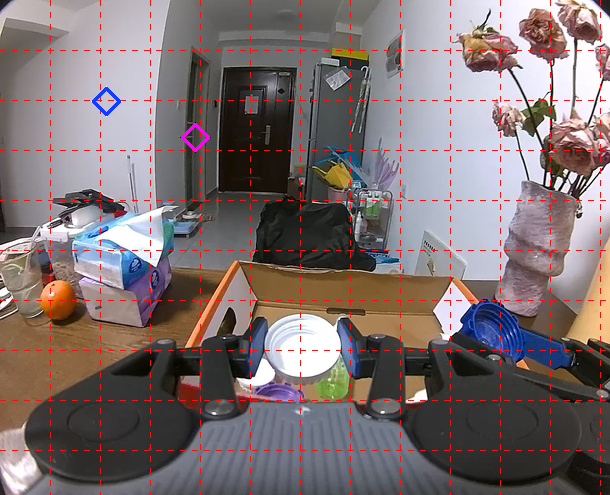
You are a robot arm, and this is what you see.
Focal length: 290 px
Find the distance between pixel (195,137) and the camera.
roughly 3.45 meters
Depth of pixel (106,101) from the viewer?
roughly 1.91 meters
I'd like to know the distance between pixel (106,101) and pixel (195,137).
roughly 1.59 meters
